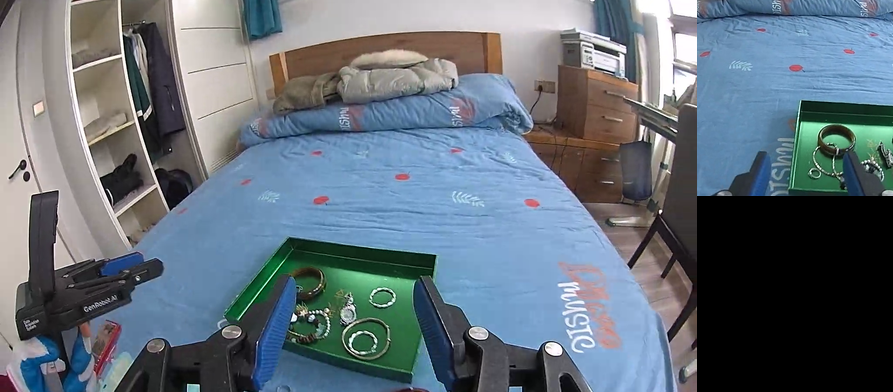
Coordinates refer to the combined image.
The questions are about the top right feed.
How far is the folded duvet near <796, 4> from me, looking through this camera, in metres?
1.138 metres
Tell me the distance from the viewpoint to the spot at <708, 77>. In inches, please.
23.6 inches
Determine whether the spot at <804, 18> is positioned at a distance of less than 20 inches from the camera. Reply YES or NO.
NO
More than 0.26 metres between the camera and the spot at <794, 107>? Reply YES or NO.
YES
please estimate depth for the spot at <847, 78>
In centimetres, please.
59.4 centimetres
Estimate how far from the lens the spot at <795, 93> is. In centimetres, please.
52.8 centimetres
